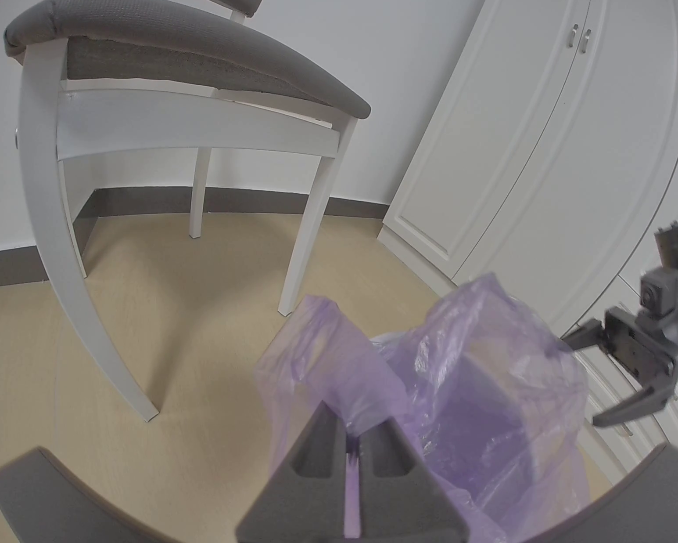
pixel 168,247 depth (from camera) (inches) = 20.8
pixel 197,281 depth (inches) = 19.1
pixel 199,322 camera depth (inches) = 16.1
range to pixel 366,309 (inches) = 24.6
pixel 487,149 observed depth (inches) = 23.6
distance between pixel 487,149 and pixel 549,280 (inches) = 17.9
pixel 549,280 depth (inches) = 20.1
sensor-to-pixel 534,193 distance (inches) = 20.2
